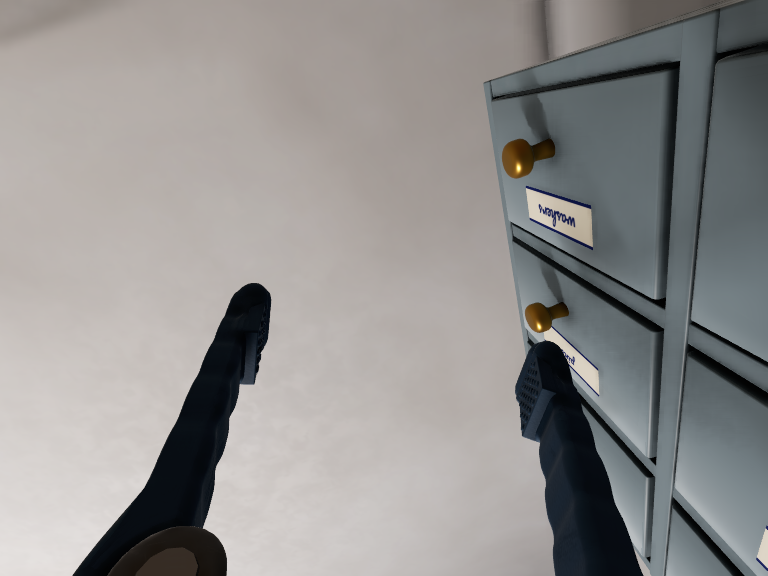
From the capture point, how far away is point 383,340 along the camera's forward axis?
1.876ft

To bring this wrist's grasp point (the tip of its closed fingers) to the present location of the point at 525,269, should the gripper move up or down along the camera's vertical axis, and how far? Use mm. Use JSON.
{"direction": "up", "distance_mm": 39}

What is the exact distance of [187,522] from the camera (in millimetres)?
68

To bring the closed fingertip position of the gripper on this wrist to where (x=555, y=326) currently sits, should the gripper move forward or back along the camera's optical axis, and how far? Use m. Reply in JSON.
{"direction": "forward", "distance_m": 0.058}

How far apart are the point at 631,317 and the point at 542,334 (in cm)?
10.9

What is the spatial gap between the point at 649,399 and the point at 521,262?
0.12m

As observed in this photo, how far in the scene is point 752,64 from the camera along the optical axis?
0.08 meters

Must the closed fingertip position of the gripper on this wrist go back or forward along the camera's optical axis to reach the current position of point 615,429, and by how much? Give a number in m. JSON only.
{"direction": "forward", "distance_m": 0.030}

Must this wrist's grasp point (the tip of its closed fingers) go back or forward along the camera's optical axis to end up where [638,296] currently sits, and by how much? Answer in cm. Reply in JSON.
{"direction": "back", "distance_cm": 2.6}

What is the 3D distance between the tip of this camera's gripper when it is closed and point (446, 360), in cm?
45.1

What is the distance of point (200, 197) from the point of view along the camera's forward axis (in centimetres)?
45.0

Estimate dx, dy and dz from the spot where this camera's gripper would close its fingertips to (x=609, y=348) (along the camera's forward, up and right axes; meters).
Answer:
(0.003, -0.005, 0.108)

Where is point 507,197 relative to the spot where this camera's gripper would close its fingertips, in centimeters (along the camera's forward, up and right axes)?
(6.6, 8.8, 7.9)

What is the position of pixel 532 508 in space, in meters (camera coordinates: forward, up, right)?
(0.809, -0.509, 0.343)

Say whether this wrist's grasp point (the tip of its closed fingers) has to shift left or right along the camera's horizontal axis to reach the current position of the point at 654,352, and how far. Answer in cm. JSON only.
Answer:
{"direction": "right", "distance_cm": 10.7}

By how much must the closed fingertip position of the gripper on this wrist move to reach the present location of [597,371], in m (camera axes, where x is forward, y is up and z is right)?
(0.022, -0.021, 0.113)

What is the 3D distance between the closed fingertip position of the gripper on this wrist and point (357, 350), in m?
0.41

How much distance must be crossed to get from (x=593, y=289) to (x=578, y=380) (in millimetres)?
78

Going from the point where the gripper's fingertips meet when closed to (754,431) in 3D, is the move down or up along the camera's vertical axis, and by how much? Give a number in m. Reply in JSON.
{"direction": "down", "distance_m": 0.020}

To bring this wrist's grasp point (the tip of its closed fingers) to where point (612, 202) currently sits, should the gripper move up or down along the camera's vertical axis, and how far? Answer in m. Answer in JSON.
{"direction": "up", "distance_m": 0.060}
